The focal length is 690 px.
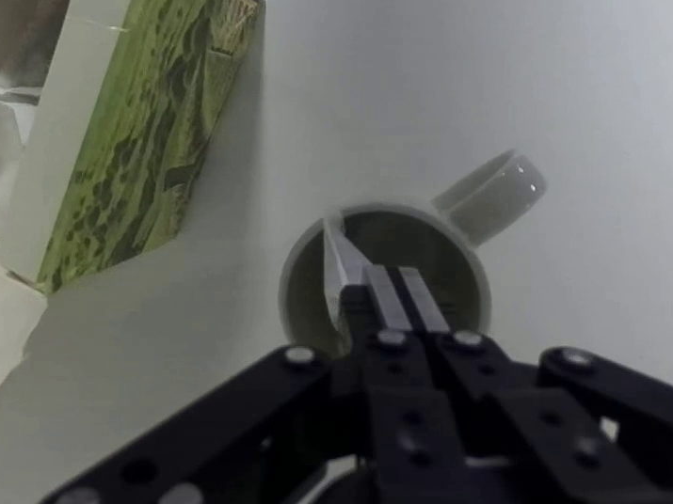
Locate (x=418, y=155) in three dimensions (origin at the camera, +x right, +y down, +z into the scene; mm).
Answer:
(38, -45, 326)

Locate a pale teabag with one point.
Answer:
[340,256]

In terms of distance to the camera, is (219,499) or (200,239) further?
(200,239)

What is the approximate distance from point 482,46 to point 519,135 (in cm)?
4.3

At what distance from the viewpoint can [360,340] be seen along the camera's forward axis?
15.2 centimetres

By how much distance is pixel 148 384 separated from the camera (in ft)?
1.229

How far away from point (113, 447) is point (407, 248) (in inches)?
9.58

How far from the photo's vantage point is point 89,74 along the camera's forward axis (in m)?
0.210

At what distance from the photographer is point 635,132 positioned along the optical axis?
309 mm

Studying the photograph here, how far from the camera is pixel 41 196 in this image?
221mm

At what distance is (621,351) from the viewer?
0.330 metres

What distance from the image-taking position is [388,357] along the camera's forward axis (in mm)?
128

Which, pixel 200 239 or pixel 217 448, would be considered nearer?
pixel 217 448

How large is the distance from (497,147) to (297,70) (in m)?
0.099

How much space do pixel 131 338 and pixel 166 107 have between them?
0.513 feet

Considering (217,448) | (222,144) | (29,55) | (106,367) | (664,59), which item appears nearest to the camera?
(217,448)

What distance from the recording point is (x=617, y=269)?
0.323 m

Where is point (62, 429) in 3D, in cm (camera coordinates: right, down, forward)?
(-15.8, 10.3, 38.9)
